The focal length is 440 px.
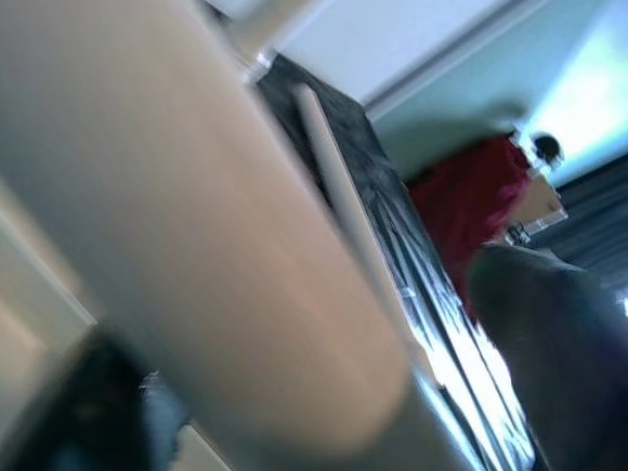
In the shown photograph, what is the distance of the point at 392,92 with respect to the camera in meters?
0.86

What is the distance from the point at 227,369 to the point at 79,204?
0.096ft

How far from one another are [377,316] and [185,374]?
29mm

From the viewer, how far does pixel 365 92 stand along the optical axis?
32.69 inches

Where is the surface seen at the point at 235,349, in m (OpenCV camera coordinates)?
(-0.011, 0.016, 0.060)

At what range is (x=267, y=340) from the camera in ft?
0.20

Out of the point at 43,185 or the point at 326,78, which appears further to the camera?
the point at 326,78

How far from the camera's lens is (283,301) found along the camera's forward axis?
0.06 m

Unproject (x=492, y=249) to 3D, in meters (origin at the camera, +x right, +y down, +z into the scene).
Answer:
(0.038, 0.003, 0.094)

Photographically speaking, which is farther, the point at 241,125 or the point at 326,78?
the point at 326,78

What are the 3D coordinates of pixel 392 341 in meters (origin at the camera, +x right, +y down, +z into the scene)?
(0.012, 0.016, 0.067)

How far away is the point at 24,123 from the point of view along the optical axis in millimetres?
50

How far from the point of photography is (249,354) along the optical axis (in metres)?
0.06

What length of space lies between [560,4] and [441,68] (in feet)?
0.82

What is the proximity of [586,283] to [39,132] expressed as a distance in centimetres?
8.1

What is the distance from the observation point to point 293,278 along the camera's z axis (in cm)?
6.2

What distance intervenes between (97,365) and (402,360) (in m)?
0.04

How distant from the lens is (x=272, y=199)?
6.1 centimetres

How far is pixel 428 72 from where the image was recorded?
845 millimetres

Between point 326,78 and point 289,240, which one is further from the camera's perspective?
point 326,78

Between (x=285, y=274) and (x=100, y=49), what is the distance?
0.116ft
